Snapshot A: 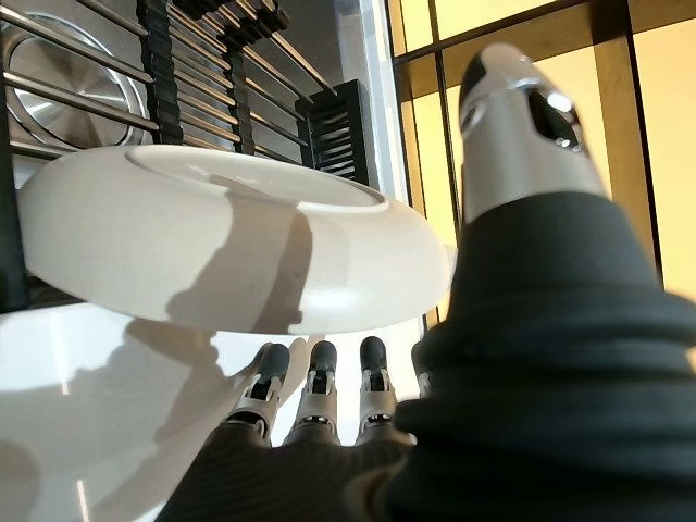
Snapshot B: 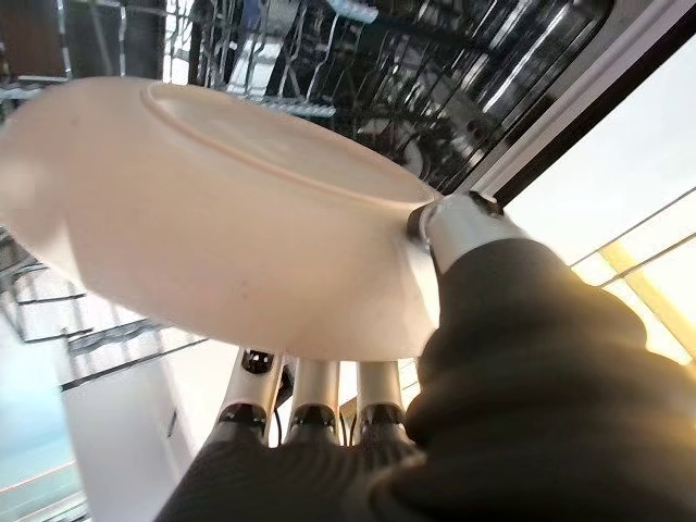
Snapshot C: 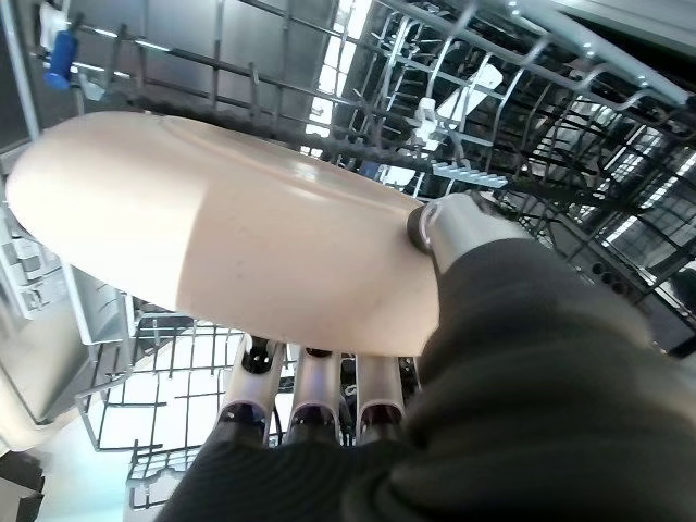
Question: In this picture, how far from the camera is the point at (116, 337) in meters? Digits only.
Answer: 0.311

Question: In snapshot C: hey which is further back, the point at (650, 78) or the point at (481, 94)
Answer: point at (481, 94)

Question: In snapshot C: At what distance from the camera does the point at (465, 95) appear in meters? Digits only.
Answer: 0.262

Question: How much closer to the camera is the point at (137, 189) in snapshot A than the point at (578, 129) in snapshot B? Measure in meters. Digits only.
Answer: 0.100

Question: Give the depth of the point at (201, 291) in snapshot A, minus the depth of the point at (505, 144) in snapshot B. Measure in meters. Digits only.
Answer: -0.138

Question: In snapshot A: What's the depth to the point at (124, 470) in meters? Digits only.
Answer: 0.090

